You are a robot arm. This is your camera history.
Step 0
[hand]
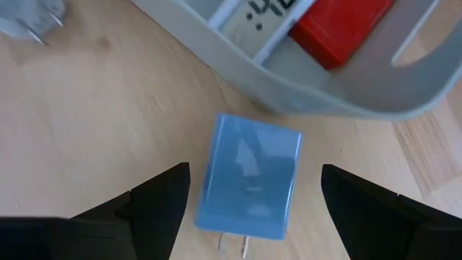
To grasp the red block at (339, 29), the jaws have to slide right.
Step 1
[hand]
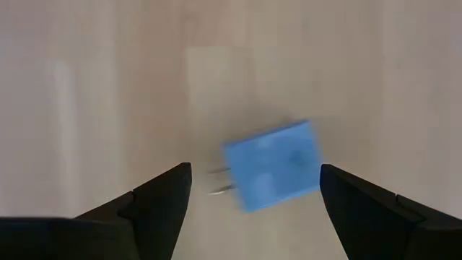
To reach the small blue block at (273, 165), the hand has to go right.
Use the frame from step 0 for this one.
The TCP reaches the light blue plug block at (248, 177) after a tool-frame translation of 0.2 cm left, 0.4 cm down and 0.4 cm forward.
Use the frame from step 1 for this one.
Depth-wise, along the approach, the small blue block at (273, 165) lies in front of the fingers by 3.4 cm.
